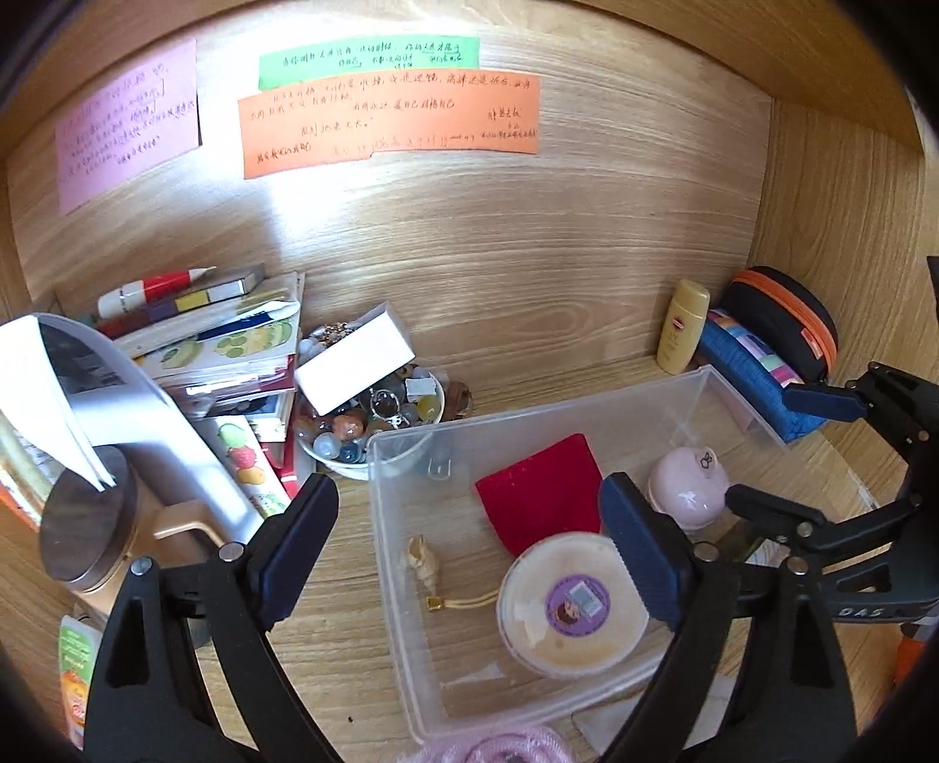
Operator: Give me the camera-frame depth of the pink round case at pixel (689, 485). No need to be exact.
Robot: 20 centimetres, roughly.
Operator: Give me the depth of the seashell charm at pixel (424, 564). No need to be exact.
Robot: 19 centimetres, roughly.
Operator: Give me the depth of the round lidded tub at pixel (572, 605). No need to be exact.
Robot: 13 centimetres, roughly.
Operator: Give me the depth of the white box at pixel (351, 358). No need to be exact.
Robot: 20 centimetres, roughly.
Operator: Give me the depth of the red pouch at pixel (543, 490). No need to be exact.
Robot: 22 centimetres, roughly.
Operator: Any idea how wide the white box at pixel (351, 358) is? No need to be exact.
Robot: The white box at pixel (351, 358): about 3 centimetres.
